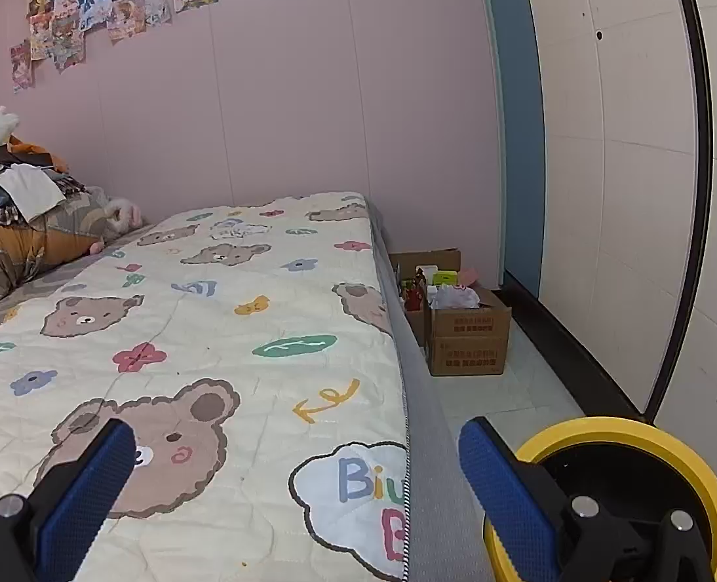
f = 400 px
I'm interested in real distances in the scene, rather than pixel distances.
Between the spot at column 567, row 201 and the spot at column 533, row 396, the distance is 66 centimetres.
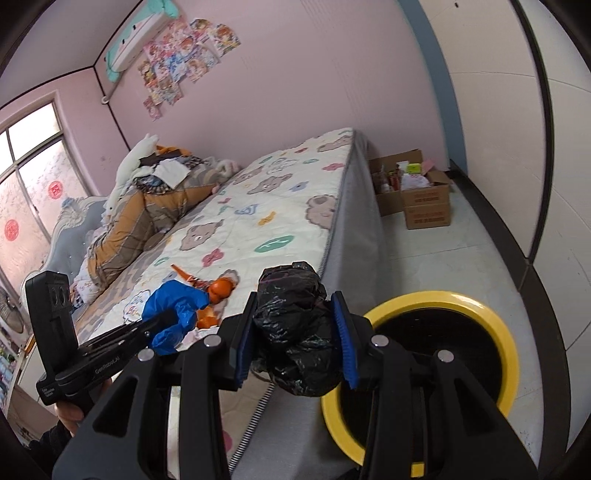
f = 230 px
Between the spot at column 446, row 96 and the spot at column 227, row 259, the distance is 145 centimetres.
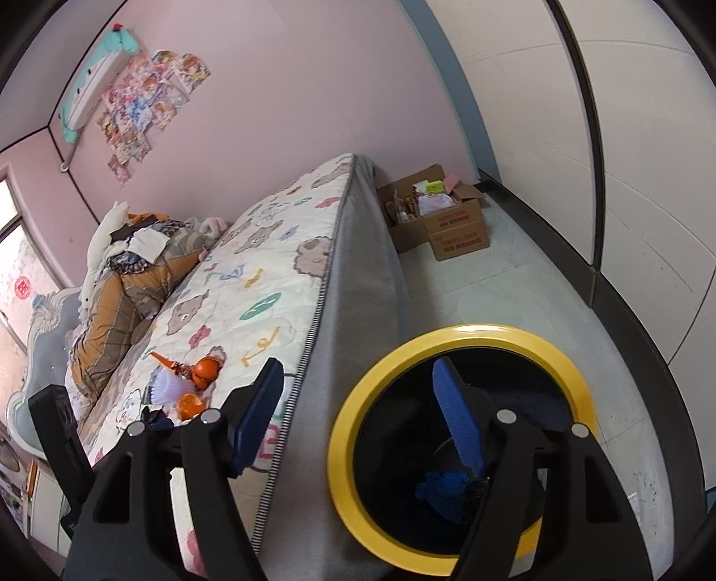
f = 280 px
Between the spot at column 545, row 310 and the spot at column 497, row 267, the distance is 32 centimetres.
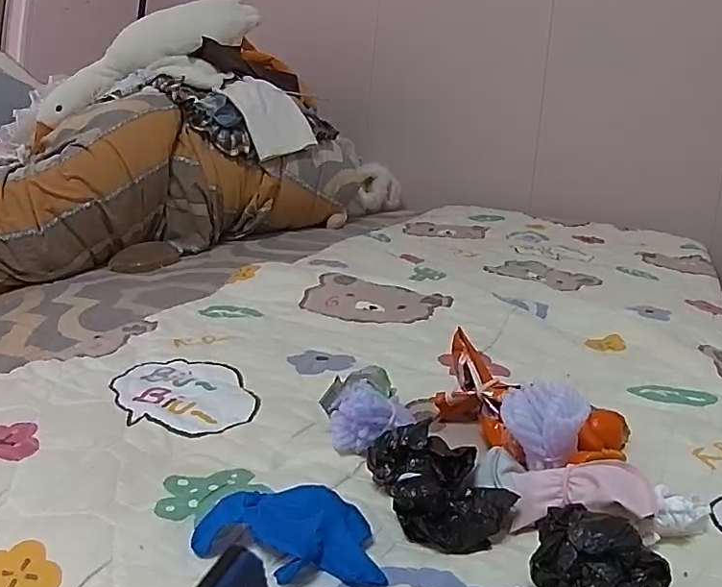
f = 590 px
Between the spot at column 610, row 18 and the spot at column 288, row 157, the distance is 107 centimetres.
